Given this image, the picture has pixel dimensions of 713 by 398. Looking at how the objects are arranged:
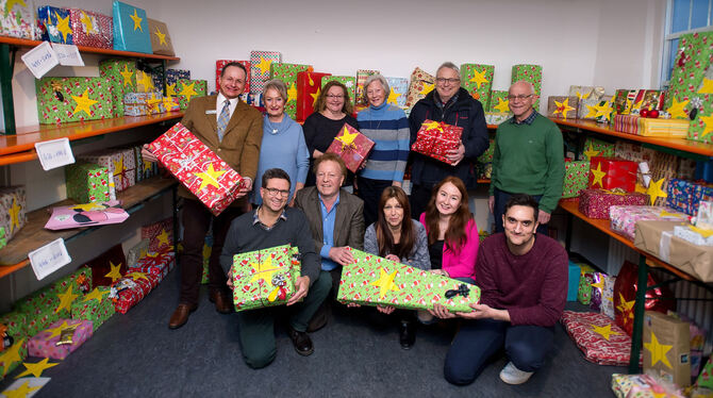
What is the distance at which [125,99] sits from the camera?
3.71 metres

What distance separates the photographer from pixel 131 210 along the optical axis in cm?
330

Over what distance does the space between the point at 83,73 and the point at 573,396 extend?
367 centimetres

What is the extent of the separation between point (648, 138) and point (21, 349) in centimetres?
368

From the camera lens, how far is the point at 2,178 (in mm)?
2803

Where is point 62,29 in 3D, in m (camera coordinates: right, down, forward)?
(-1.71, -0.99, 2.94)

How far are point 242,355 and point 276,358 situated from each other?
0.67 ft

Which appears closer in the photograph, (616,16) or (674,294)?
(674,294)

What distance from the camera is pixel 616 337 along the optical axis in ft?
10.1

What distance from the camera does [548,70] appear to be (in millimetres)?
4844

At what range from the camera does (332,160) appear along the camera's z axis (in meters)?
3.21

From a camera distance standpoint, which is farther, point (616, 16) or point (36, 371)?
point (616, 16)

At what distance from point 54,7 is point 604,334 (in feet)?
12.4

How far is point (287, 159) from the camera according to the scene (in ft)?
11.4

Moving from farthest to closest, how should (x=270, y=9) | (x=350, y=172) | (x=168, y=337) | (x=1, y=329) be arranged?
(x=270, y=9), (x=350, y=172), (x=168, y=337), (x=1, y=329)

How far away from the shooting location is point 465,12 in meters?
4.75

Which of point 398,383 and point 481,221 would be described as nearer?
point 398,383

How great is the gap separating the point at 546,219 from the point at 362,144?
4.46 ft

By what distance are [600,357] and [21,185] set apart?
11.0ft

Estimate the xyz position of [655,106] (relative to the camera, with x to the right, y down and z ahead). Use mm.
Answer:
(1933, -596, 3283)

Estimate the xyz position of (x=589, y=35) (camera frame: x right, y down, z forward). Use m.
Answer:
(2.17, -1.52, 4.73)

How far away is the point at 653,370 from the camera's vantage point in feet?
8.57

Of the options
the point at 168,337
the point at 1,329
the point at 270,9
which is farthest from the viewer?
the point at 270,9
